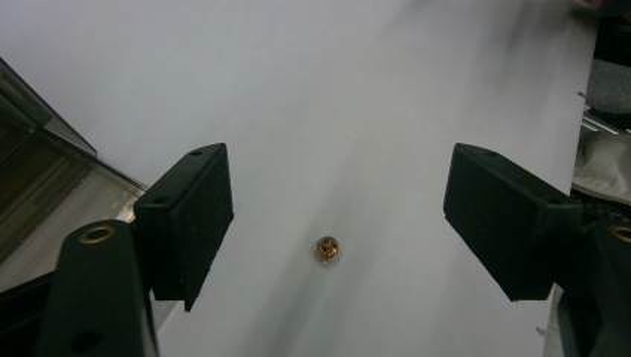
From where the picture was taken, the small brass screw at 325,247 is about seven inches away.
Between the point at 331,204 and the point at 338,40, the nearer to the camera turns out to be the point at 331,204.
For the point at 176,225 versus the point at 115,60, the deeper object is the point at 115,60.
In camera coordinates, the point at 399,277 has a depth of seven inches.
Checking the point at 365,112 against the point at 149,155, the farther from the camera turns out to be the point at 365,112.
